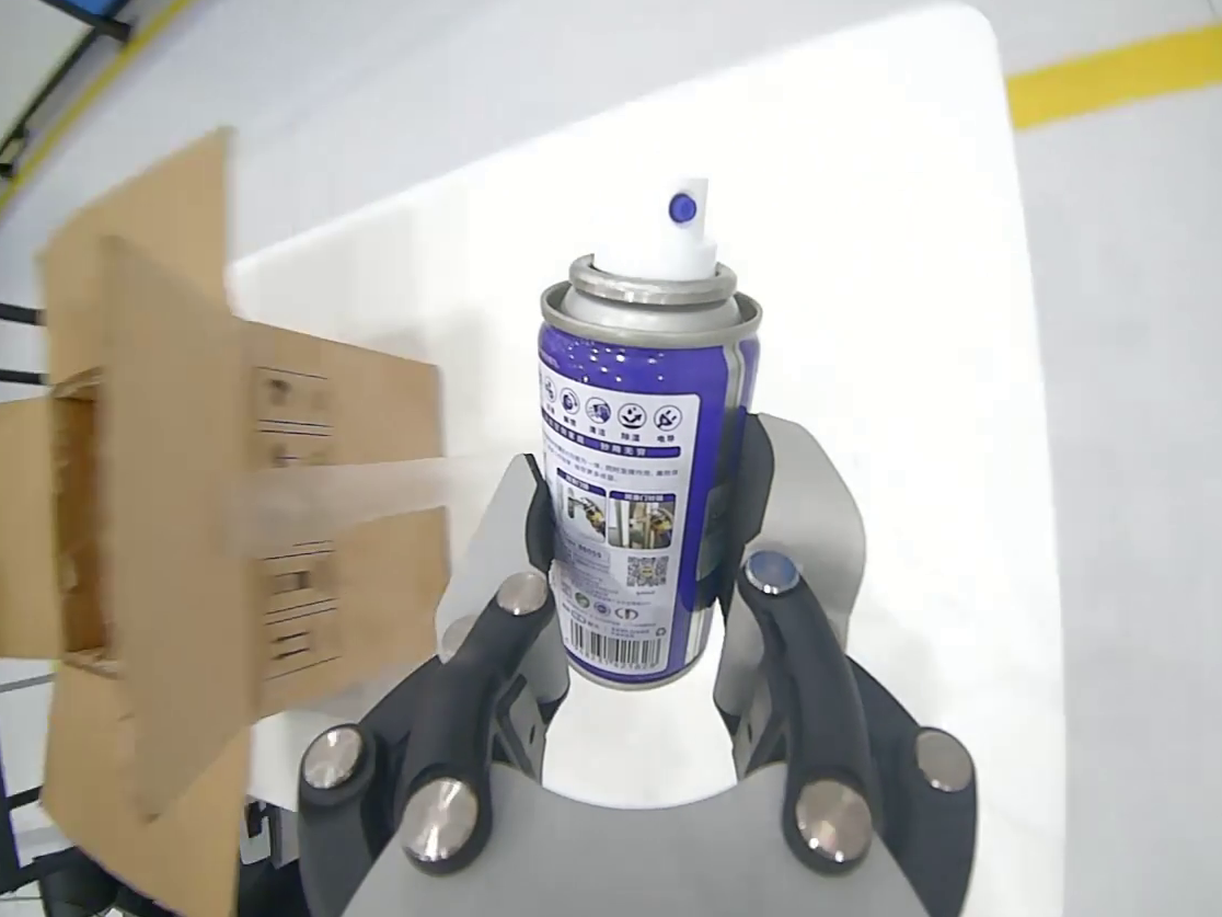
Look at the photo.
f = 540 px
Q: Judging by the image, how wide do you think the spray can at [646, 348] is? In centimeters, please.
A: 3.8 centimeters.
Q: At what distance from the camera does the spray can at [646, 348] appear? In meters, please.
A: 0.088 meters.
